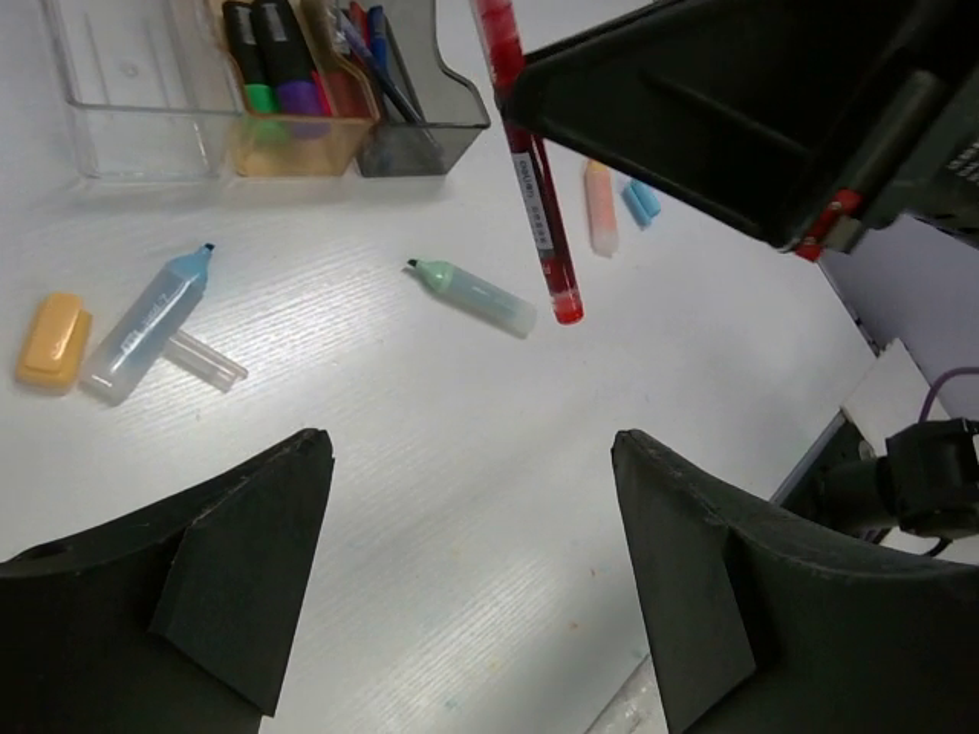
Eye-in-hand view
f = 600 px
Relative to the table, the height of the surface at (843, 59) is twenty-nine centimetres.
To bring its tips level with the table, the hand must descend twenty-two centimetres.
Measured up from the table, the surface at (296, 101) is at three centimetres.
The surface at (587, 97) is twenty-six centimetres above the table.
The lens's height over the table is thirty-five centimetres.
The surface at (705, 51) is twenty-eight centimetres above the table.
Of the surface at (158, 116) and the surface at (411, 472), the surface at (411, 472) is lower.
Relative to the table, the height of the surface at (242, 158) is two centimetres.
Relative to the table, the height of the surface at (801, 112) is twenty-eight centimetres.
